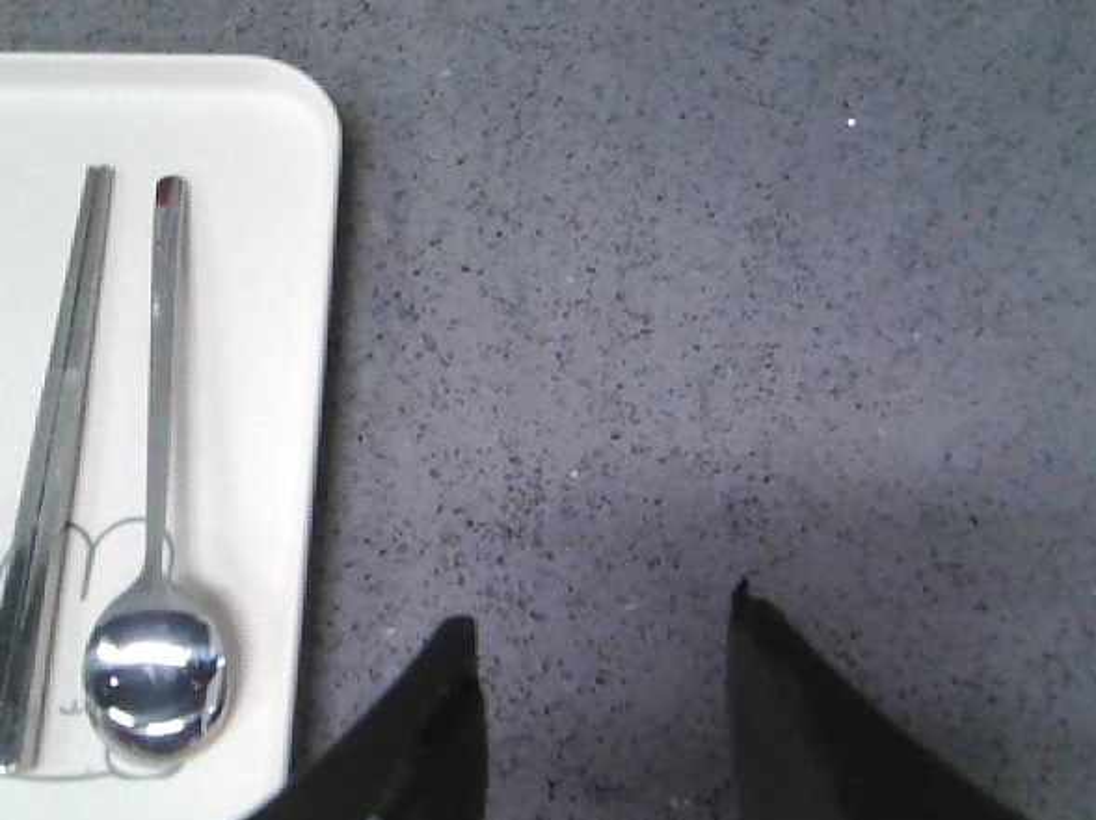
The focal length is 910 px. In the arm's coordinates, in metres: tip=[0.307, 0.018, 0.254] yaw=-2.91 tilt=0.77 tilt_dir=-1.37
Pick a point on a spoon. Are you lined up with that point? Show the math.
Spoon: at (155, 661)
Where the gripper would land if lowered straight down: (599, 753)
Gap right in the image ≈ -0.117 m
Gap up in the image ≈ 0.024 m
Image right, in the arm's axes = (cos(yaw), sin(yaw)) = (cos(-2.91), sin(-2.91)) = (-0.973, -0.230)
Image up, in the arm's axes = (-sin(yaw), cos(yaw)) = (0.230, -0.973)
Move = gap right × image right + gap up × image up = -0.117 × (-0.973, -0.230) + 0.024 × (0.230, -0.973) = (0.119, 0.004) m
Target = tip + move = (0.307, 0.018) + (0.119, 0.004) = (0.426, 0.022) m
Distance to move = √(0.119² + 0.004²) = 0.119 m
Lined up (within 0.02 m)? 0.119 ≥ 0.02, so no
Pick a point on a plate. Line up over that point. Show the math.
Plate: at (242, 125)
Where the gripper would land if lowered straight down: (599, 753)
Gap right in the image ≈ -0.117 m
Gap up in the image ≈ 0.202 m
Image right, in the arm's axes = (cos(yaw), sin(yaw)) = (cos(-2.91), sin(-2.91)) = (-0.973, -0.230)
Image up, in the arm's axes = (-sin(yaw), cos(yaw)) = (0.230, -0.973)
Move = gap right × image right + gap up × image up = -0.117 × (-0.973, -0.230) + 0.202 × (0.230, -0.973) = (0.160, -0.170) m
Target = tip + move = (0.307, 0.018) + (0.160, -0.170) = (0.467, -0.152) m
Distance to move = √(0.160² + (-0.170)²) = 0.233 m
Lined up before moving (within 0.02 m)? 0.233 ≥ 0.02, so no
